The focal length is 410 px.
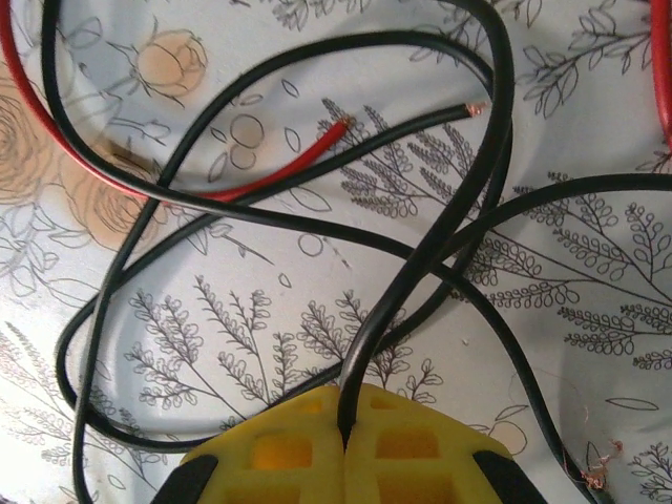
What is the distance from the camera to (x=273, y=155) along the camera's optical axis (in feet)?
0.33

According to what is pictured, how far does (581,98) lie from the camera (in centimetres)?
8.8

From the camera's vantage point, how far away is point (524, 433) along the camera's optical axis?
0.330ft

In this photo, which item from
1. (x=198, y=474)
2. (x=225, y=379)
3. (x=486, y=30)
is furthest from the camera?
(x=225, y=379)

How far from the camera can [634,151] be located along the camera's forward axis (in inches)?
3.43

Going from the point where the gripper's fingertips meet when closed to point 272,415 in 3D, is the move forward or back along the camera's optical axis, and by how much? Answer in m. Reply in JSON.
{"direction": "back", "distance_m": 0.017}

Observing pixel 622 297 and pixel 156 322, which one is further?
pixel 156 322

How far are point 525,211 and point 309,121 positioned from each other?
55mm

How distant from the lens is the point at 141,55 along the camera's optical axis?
0.10m

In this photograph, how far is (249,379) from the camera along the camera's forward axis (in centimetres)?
11.2

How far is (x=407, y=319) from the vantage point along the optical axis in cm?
10.1

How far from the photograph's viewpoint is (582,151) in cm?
8.9

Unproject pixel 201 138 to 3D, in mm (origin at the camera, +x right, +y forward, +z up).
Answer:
(-35, 104, 29)

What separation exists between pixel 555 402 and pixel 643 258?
1.53 inches

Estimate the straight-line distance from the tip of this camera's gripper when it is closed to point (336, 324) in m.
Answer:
0.02

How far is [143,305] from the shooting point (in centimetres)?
11.4

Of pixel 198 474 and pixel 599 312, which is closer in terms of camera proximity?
pixel 198 474

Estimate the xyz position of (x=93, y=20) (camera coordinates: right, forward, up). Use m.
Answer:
(-0.063, 0.104, 0.060)

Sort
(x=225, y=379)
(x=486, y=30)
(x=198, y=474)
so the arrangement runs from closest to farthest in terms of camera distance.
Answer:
(x=198, y=474), (x=486, y=30), (x=225, y=379)

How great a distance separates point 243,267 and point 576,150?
0.08 m

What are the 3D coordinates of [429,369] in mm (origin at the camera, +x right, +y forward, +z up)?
(23, 102, -29)

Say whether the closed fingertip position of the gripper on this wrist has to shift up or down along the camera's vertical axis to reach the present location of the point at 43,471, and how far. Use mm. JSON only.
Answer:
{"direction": "down", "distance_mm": 35}

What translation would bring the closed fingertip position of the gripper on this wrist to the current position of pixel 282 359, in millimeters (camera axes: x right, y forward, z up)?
(-16, 16, 7)

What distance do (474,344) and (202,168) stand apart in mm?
81

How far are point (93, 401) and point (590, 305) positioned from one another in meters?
0.14

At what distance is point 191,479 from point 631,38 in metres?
0.12

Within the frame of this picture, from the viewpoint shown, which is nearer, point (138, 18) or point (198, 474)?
point (198, 474)
